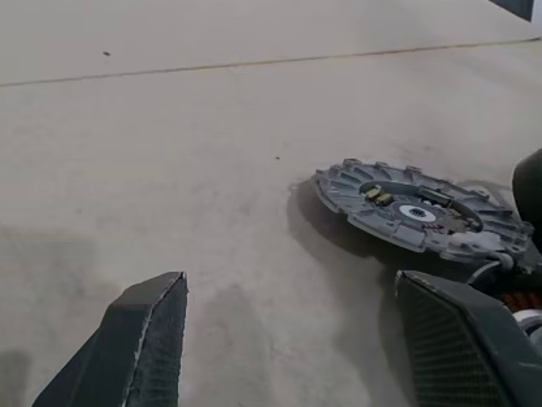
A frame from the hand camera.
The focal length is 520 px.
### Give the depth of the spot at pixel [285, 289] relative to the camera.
Looking through the camera, the spot at pixel [285, 289] is about 173 millimeters away.

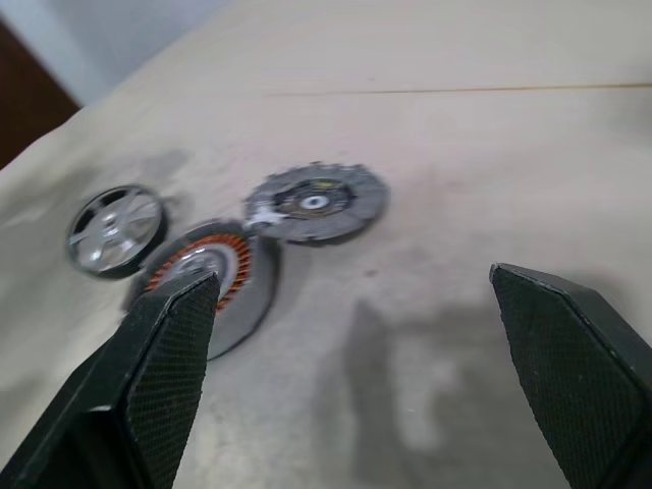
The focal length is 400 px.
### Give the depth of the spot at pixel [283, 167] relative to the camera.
Looking through the camera, the spot at pixel [283, 167] is about 306 millimeters away.

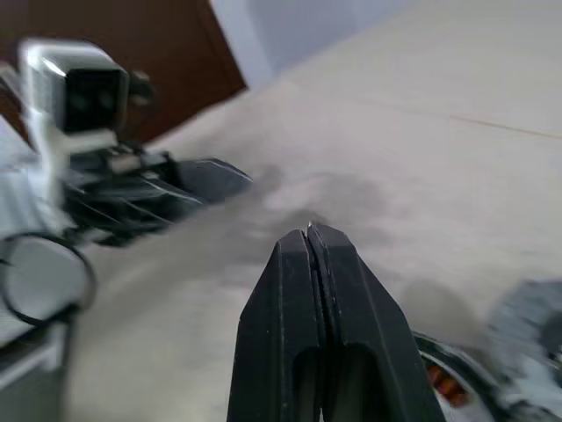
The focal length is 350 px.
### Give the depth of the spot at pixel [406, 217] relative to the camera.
Looking through the camera, the spot at pixel [406, 217] is about 230 millimeters away.

